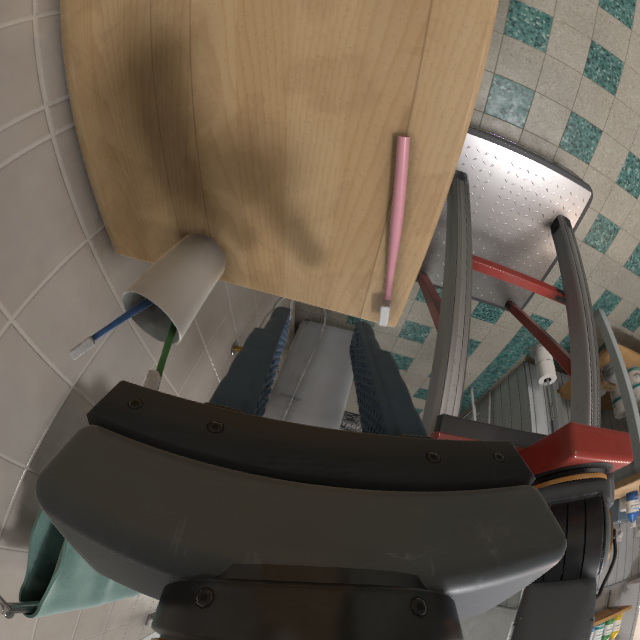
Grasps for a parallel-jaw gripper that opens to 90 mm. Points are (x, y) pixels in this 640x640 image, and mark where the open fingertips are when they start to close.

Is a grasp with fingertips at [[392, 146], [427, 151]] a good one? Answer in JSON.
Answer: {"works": false, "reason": "off_balance"}

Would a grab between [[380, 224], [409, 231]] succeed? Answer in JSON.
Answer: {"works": true}

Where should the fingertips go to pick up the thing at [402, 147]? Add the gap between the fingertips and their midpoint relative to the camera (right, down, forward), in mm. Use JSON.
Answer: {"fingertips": [[376, 238], [412, 243]], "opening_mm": 30, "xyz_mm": [60, -64, 226]}

